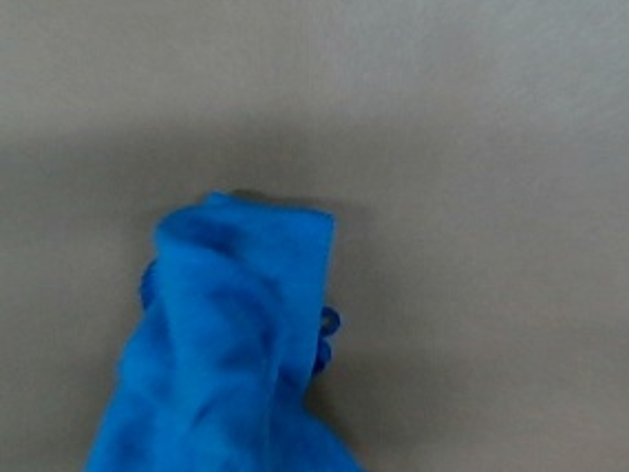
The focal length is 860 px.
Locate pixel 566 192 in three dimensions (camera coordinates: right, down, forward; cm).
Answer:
(8.1, -1.4, 26.9)

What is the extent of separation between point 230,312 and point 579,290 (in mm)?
114

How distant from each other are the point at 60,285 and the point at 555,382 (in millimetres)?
168

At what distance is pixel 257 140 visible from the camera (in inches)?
10.79

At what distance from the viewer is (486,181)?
271 millimetres

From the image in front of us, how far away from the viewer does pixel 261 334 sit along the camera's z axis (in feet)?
0.814

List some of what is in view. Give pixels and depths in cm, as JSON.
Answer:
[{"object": "cloth", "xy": [226, 444], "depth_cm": 23.1}]

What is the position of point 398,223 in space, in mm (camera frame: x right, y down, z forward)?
(27, -4, 276)

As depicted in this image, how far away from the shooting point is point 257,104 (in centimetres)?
27.2

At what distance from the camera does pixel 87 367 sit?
0.964 ft

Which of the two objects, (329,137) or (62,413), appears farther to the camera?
(62,413)

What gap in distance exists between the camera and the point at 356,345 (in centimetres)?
28.5

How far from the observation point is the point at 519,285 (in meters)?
0.276

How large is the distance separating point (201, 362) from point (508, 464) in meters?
0.116

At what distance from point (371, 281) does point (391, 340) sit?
2.1cm

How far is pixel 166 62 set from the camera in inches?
10.71

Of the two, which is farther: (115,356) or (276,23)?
(115,356)

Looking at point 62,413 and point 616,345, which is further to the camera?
point 62,413
